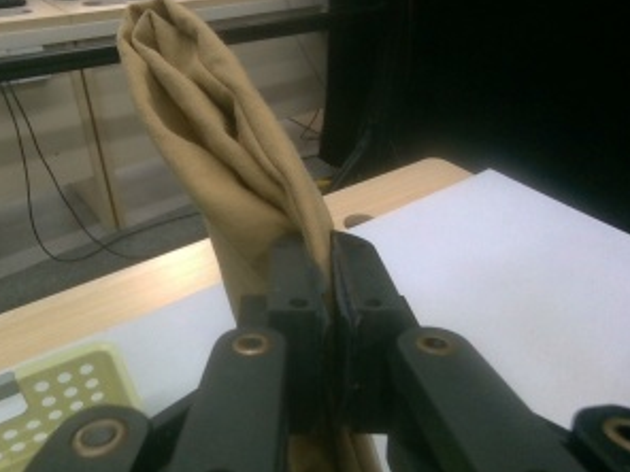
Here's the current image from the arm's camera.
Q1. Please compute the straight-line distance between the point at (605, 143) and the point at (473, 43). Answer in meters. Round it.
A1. 0.4

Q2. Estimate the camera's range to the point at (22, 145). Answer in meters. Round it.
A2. 1.2

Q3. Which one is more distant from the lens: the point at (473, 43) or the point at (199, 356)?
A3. point at (473, 43)

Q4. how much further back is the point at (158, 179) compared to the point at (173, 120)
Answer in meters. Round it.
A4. 1.7

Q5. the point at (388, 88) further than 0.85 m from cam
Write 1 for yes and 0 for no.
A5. 1

